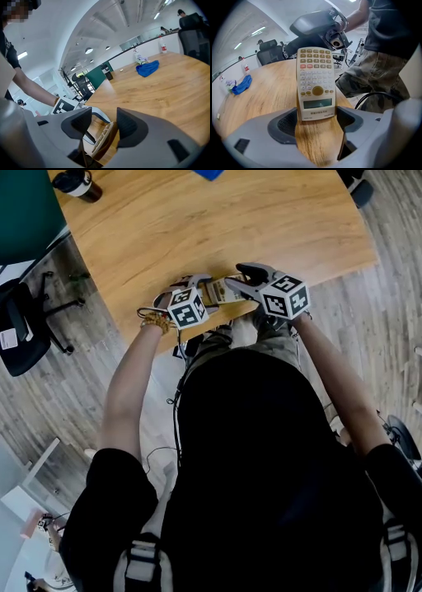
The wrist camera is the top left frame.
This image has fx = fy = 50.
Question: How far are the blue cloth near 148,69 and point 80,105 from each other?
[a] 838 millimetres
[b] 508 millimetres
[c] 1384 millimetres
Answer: b

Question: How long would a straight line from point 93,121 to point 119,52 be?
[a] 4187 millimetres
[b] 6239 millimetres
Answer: b

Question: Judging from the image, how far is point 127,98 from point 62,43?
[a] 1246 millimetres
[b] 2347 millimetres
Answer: b

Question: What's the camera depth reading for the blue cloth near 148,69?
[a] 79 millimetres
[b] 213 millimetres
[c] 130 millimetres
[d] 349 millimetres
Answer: d

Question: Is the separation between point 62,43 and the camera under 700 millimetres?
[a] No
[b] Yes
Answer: a

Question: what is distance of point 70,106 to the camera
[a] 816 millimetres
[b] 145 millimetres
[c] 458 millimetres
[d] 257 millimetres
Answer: b

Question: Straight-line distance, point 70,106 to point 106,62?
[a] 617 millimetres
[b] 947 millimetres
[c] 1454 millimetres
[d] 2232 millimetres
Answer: b

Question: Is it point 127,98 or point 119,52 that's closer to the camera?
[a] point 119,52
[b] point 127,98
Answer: b

